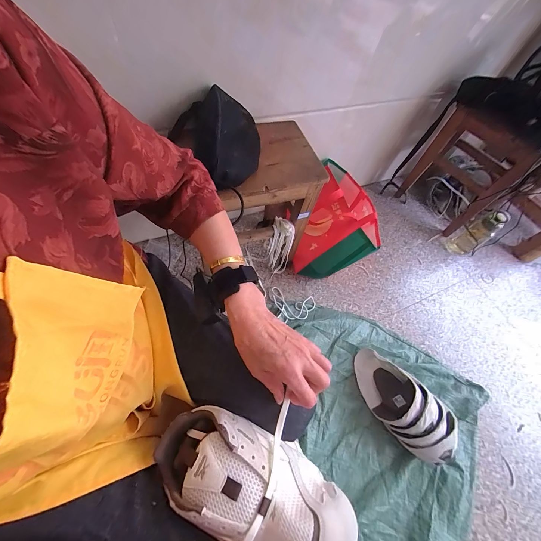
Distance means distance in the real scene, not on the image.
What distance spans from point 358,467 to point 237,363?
0.572 metres

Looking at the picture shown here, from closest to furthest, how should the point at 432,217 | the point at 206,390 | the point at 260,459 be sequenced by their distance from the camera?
the point at 260,459, the point at 206,390, the point at 432,217

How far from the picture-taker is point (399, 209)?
119.1 centimetres

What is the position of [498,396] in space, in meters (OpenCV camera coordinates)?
(0.695, 0.385, 0.773)

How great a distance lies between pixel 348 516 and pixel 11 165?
1.511ft

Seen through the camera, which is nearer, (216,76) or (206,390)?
(206,390)

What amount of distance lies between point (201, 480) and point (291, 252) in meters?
0.671

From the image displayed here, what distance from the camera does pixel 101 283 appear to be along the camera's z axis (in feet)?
0.755

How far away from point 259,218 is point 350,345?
62.9 cm

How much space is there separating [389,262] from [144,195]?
0.970 meters

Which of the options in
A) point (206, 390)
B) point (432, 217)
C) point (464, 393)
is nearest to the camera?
point (206, 390)

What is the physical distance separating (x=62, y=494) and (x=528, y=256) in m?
1.480

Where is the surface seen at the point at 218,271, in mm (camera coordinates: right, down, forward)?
(-66, 1, 312)

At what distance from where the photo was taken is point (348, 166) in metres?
1.232

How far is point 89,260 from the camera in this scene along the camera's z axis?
23.0cm

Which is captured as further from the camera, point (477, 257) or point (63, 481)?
point (477, 257)

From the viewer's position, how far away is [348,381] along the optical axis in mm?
768

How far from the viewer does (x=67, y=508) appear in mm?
257

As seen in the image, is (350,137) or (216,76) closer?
(216,76)

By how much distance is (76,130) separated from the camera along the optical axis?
19.7cm

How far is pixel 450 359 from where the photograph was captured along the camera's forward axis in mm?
828

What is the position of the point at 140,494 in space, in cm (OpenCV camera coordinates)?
(-14.7, 25.4, 28.3)

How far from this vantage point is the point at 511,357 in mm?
833
